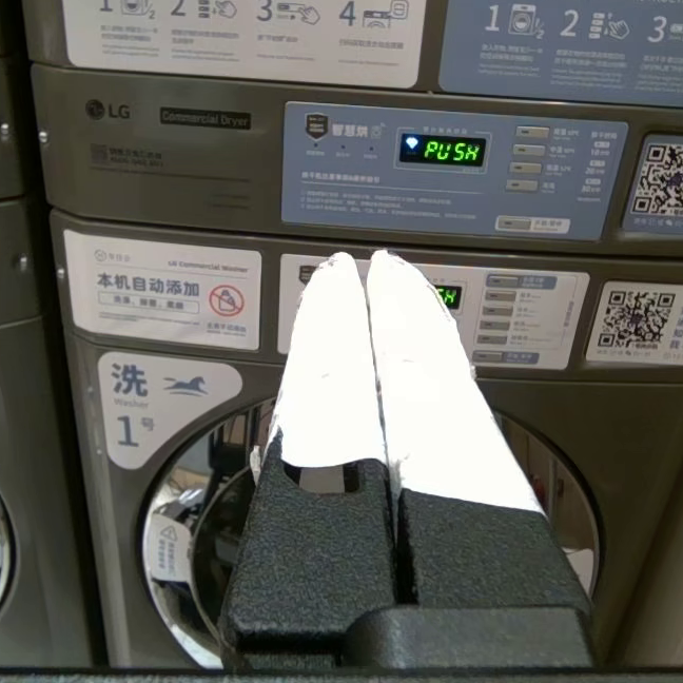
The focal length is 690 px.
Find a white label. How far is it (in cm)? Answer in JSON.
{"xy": [244, 18], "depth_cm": 53.0}
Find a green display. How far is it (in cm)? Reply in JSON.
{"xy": [442, 151], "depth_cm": 56.8}
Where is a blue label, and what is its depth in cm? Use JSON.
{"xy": [632, 36], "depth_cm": 52.4}
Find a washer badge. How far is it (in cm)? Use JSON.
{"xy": [163, 404], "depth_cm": 71.2}
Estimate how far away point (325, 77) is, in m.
0.55
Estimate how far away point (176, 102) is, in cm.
56.6
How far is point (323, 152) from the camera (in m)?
0.57
